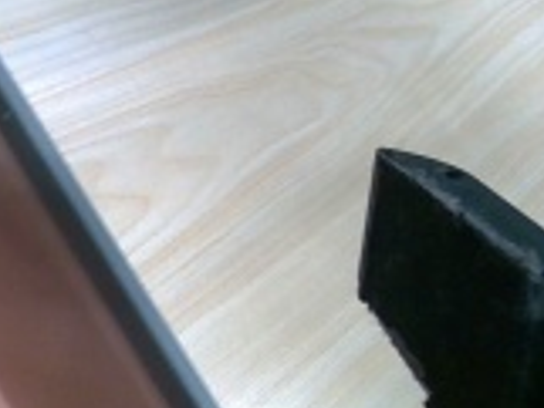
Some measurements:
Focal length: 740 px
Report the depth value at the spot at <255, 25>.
around 356 mm
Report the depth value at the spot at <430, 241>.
around 93 mm
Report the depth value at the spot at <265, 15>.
around 363 mm
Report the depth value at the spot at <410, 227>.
around 97 mm
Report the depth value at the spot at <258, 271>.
around 304 mm
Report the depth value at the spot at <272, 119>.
around 339 mm
